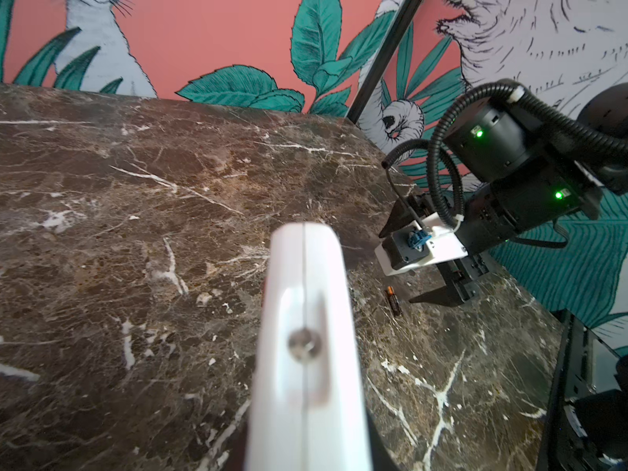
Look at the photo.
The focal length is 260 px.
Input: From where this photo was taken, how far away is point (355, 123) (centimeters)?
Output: 87.8 centimeters.
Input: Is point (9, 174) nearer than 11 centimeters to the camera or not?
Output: Nope.
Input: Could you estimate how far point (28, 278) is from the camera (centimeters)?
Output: 21.6 centimeters.
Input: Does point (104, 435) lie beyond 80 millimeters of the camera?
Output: Yep.
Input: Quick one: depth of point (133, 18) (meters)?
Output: 0.396 meters.
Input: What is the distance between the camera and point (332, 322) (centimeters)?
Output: 7.0 centimeters.
